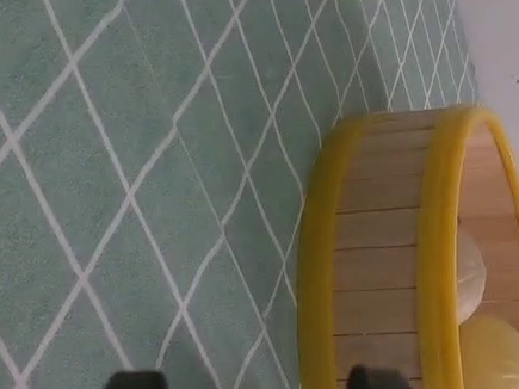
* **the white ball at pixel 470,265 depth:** 21 inches
